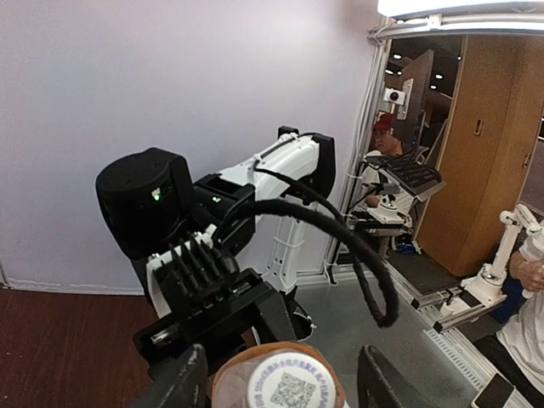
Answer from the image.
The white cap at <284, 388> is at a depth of 0.074 meters.
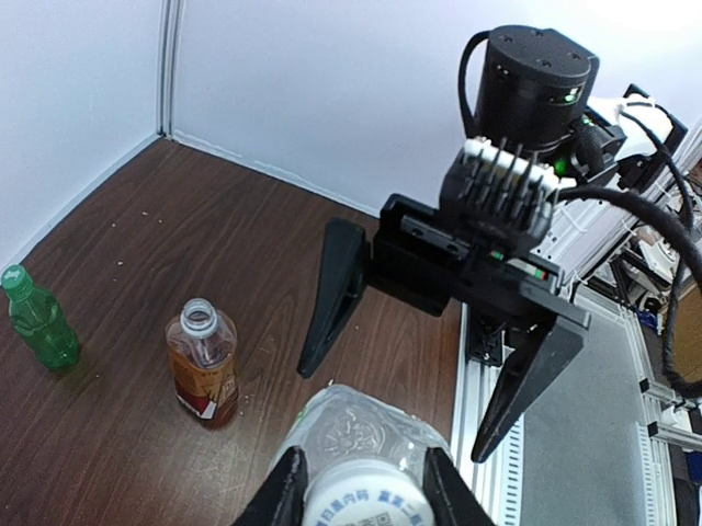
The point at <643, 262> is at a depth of 1.048 meters.
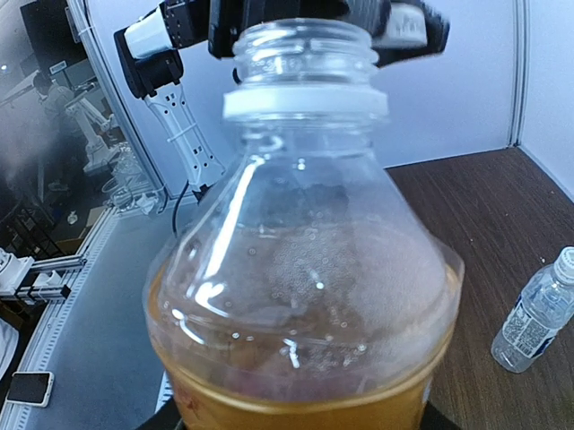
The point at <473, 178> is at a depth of 0.597 meters.
